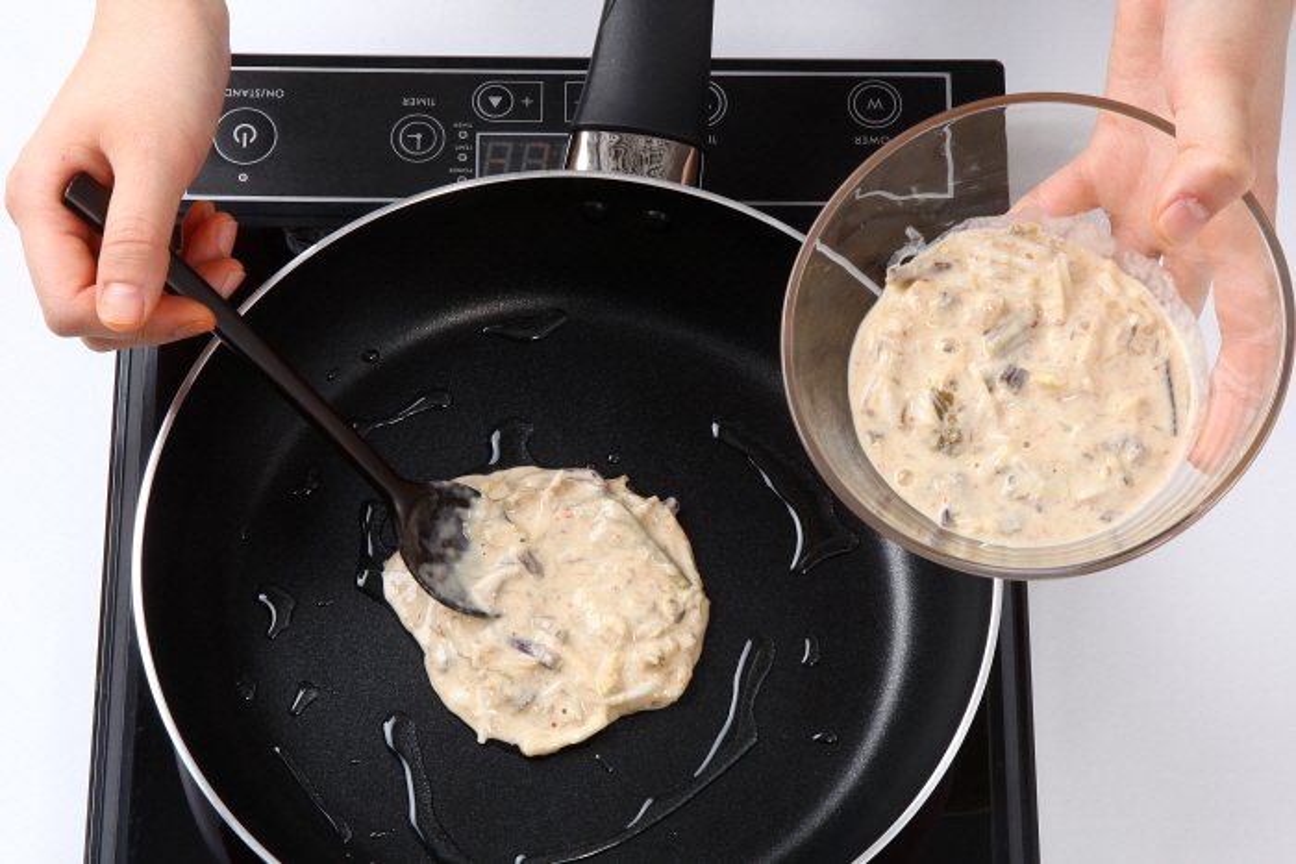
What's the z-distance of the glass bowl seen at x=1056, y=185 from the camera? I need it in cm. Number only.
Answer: 55.6
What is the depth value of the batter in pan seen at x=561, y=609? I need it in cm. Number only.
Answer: 58.3
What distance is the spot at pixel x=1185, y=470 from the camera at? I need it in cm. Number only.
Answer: 52.7
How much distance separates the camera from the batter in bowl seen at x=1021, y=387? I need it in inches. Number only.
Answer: 21.0
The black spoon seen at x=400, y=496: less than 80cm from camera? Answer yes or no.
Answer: Yes.
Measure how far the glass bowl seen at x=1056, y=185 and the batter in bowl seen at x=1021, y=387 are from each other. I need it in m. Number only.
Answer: 0.069
